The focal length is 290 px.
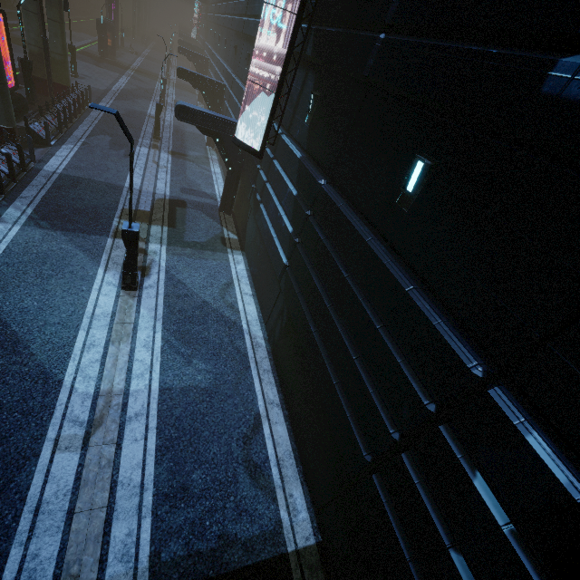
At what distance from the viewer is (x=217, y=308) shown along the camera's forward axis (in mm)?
11227

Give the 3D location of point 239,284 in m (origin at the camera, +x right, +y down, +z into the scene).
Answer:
(-2.22, -0.26, 12.80)

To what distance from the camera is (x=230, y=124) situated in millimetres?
14133

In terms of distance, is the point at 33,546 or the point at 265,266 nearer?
the point at 33,546

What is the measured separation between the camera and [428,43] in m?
4.87

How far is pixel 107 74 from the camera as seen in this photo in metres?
32.2

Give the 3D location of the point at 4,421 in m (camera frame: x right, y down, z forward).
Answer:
(-6.29, 2.91, 6.40)

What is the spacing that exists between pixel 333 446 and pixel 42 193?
15.5 metres

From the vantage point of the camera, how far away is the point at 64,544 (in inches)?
212

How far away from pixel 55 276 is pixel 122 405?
541 cm

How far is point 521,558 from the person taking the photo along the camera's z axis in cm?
312

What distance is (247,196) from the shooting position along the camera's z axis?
14.3 metres

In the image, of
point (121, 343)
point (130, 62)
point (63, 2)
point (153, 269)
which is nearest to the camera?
point (121, 343)

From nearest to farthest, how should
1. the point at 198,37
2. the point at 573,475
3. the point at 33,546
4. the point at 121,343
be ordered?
the point at 573,475 → the point at 33,546 → the point at 121,343 → the point at 198,37

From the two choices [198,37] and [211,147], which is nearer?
[211,147]

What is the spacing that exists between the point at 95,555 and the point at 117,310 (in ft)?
20.7

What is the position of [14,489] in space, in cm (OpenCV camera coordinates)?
(-539, 390, 566)

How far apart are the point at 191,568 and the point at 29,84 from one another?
27053mm

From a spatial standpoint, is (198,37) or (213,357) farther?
(198,37)

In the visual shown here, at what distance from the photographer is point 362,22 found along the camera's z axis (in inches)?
264

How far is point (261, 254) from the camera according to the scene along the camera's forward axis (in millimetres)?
12383

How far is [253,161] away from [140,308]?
8.57 meters

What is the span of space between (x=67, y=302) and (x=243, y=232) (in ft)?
27.6
